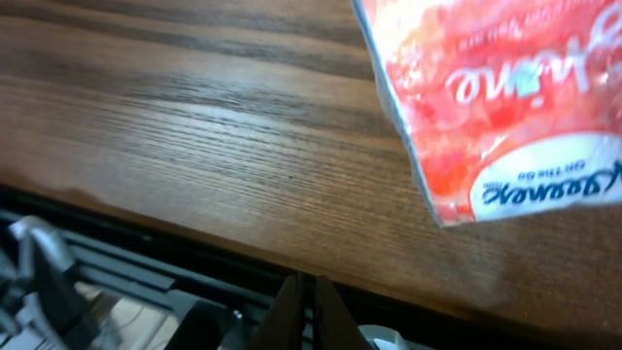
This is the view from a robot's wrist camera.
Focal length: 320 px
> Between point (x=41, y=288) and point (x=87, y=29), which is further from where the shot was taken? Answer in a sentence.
Point (x=41, y=288) is further away.
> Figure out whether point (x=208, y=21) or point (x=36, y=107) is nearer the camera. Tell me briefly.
Looks like point (x=208, y=21).
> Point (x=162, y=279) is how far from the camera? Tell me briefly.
Maybe 178 mm.
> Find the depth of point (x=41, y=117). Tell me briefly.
163 mm from the camera.
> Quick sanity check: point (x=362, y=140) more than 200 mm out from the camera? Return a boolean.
false
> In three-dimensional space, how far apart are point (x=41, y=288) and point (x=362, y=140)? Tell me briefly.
approx 224 mm
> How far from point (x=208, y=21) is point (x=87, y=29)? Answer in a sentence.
It comes to 56 mm.
